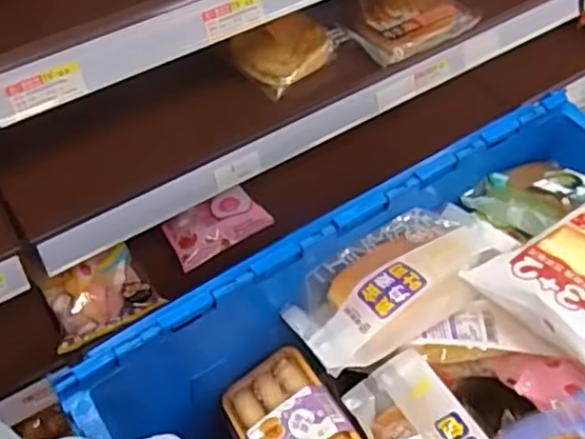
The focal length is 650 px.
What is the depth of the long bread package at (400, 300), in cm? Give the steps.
Edge pixels: (305, 344), (488, 223)
True size ~ 20.2 cm
Apparent size = sqrt((488 - 305)**2 + (344 - 223)**2) = 219 px
Depth = focal length * true size / apparent size = 650 * 20.2 / 219 = 60.0 cm
